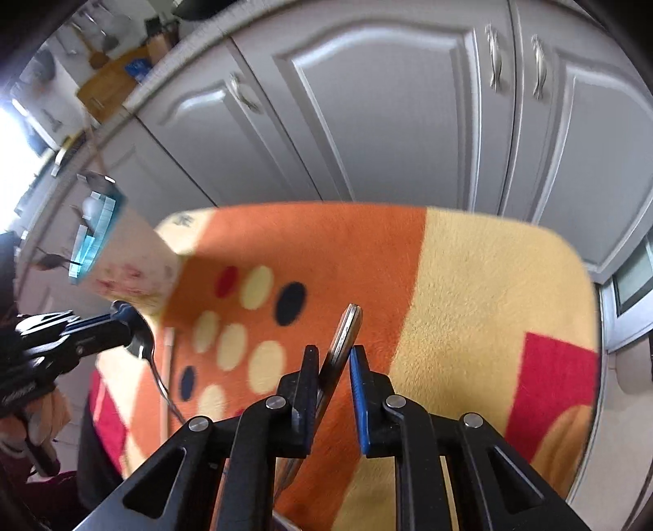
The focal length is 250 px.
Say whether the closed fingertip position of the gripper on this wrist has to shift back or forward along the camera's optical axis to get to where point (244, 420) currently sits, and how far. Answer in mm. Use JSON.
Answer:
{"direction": "back", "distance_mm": 59}

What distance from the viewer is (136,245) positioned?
20.6cm

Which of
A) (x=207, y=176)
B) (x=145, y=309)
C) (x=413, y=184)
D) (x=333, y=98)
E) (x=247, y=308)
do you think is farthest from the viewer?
(x=207, y=176)

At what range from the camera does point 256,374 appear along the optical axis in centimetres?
18.0

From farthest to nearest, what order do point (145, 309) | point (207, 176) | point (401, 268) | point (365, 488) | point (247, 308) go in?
point (207, 176) → point (145, 309) → point (247, 308) → point (401, 268) → point (365, 488)

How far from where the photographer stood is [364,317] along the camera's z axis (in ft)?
0.564

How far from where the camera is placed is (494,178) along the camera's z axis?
14.80 inches

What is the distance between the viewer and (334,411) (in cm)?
15.0

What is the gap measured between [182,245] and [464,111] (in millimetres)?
478

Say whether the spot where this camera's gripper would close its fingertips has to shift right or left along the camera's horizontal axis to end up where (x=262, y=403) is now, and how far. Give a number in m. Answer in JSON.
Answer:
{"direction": "left", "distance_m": 0.024}

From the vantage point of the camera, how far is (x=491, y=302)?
144 mm

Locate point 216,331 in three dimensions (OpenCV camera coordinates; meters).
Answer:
(-0.102, 0.038, 0.212)

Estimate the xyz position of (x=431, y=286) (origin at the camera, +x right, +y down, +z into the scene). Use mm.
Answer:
(72, -3, 165)

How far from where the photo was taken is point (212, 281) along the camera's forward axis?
244 millimetres

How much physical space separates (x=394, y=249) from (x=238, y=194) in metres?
0.711

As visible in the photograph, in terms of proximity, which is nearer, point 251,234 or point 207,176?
point 251,234

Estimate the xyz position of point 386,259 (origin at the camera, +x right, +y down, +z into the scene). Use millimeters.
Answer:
(44, -23, 186)

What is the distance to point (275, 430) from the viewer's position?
0.230 ft

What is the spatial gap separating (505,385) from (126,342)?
0.246 m

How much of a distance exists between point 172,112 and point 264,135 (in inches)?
11.34

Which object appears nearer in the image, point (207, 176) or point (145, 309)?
point (145, 309)

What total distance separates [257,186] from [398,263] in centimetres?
62.7

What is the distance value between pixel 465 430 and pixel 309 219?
214 mm

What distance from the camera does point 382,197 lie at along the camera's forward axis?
563mm

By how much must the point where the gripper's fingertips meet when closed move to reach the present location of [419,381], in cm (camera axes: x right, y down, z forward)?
(5.5, 2.0, 1.2)

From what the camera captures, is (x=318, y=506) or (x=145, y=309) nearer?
(x=318, y=506)

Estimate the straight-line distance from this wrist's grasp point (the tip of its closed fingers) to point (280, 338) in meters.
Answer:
0.069
